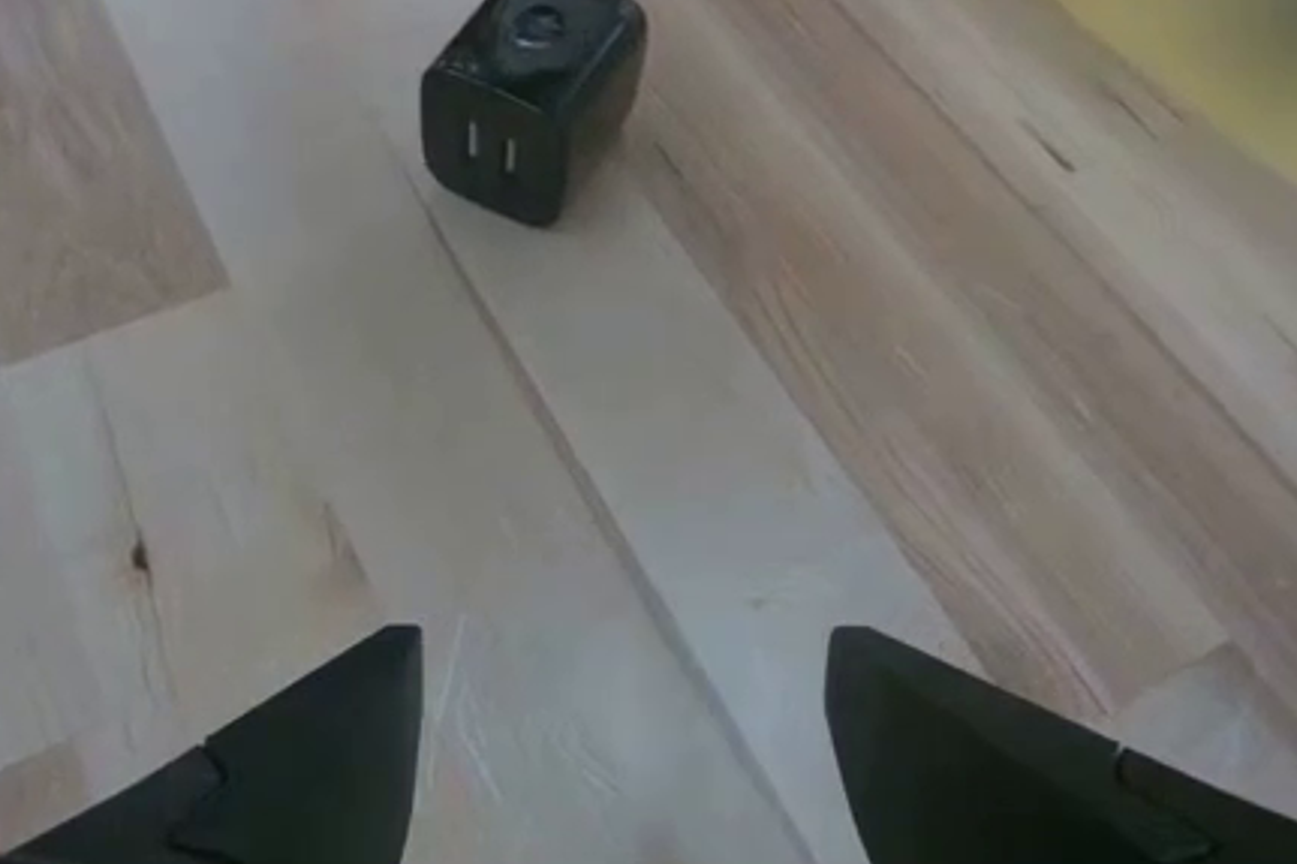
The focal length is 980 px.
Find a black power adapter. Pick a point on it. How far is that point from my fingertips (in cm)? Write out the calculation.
Where the fingertips would meet: at (632, 659), depth ≈ 10.9 cm
Black power adapter: at (528, 85), depth ≈ 18.0 cm
Forward = object depth − fingertip depth = 18.0 − 10.9 = 7.1 cm
Right of the fingertips ≈ -1.2 cm
Down from the fingertips ≈ -9.4 cm
Straight-line distance = √(forward² + right² + down²) = √(7.1² + (-1.2)² + (-9.4)²) = 11.8 cm
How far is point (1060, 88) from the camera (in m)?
0.233
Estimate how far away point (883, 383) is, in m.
0.192
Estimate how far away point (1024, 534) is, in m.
0.178
